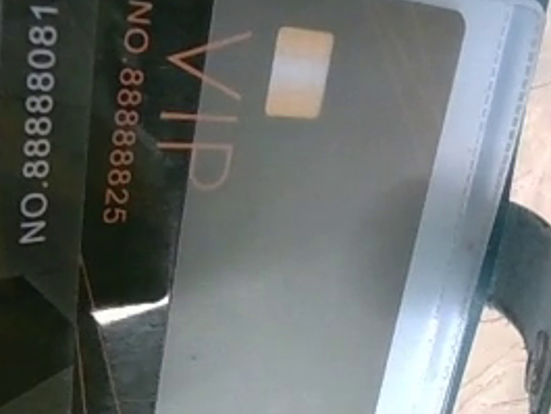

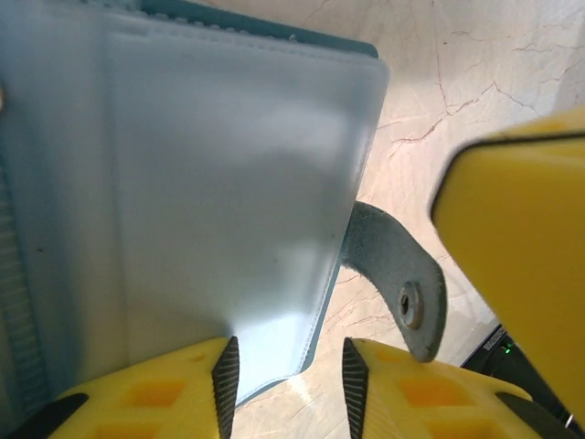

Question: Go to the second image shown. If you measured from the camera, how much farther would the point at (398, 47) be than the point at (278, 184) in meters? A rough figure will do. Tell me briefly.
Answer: Just about 0.02 meters.

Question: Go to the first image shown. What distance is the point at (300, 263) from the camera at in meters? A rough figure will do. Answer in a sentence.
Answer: I'd say 0.11 meters.

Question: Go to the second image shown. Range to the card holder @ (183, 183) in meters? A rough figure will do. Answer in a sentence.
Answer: That's 0.06 meters.

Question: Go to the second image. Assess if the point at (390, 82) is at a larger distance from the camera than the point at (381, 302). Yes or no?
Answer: no

